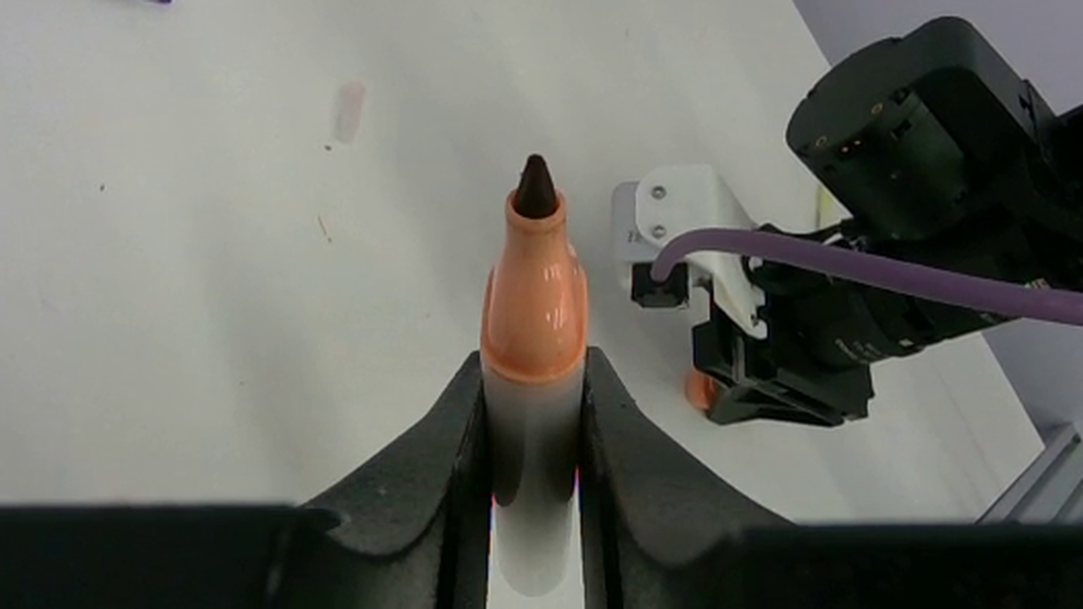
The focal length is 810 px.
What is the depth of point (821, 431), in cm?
51.6
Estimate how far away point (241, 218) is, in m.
0.344
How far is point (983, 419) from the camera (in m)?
0.649
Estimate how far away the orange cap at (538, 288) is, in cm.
10.7
